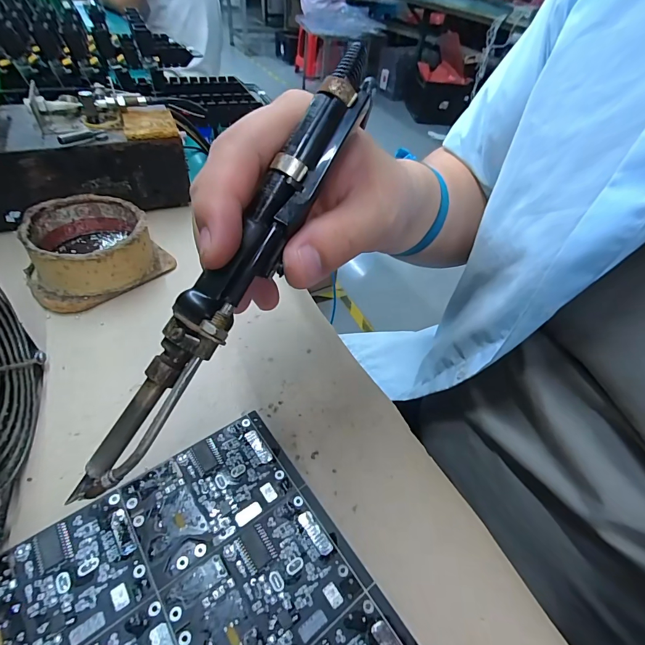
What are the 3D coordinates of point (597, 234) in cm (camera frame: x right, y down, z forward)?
(13.4, -4.3, 17.9)

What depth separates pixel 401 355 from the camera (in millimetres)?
461

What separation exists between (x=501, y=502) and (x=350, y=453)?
0.409 feet

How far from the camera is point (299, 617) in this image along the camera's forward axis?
0.448 ft

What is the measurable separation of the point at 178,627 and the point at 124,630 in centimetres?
1.8

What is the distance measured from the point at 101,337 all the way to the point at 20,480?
96 millimetres

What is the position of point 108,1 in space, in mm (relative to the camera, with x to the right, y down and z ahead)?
(-646, -968, 1109)

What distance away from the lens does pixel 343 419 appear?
0.228 meters

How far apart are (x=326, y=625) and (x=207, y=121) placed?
58.4 cm

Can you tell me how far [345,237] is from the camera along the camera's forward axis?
0.155 metres

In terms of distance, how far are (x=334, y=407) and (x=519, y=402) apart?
0.419ft

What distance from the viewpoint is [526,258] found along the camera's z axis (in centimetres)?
23.1

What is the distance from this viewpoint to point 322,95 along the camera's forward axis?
5.84 inches

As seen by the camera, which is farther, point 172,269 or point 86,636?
point 172,269

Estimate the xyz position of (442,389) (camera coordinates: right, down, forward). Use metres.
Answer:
(0.096, 0.054, 0.296)

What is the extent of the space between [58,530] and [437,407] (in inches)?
10.67

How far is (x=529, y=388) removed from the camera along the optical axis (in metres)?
0.237

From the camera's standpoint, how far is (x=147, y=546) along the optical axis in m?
0.148

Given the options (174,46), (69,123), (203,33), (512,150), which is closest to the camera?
(512,150)

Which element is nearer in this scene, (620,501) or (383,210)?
(383,210)

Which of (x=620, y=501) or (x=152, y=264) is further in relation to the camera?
(x=152, y=264)

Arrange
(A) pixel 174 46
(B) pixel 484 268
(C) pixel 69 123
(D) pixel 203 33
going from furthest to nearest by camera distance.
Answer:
(D) pixel 203 33 > (A) pixel 174 46 > (C) pixel 69 123 > (B) pixel 484 268

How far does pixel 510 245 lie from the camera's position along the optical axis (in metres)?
0.248
